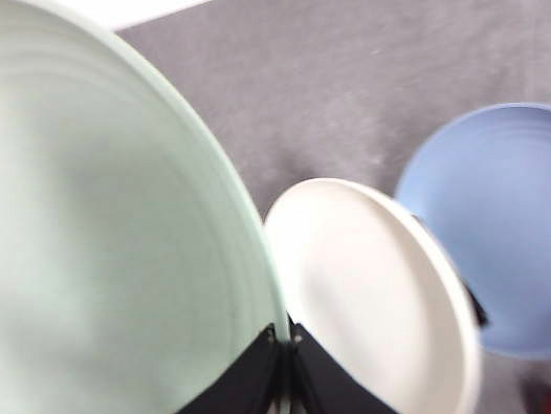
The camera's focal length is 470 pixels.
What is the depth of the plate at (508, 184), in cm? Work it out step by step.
Physical span ≈ 19.8 cm
Opposite edges: (503, 105), (503, 353)
Span in pixels = 353 − 105 = 248 px
Depth = focal length × physical span ÷ span in pixels = 470 × 19.8 ÷ 248 = 37.5 cm
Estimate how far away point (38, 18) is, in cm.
13.2
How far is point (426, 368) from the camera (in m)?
0.308
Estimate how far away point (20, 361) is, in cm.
18.8
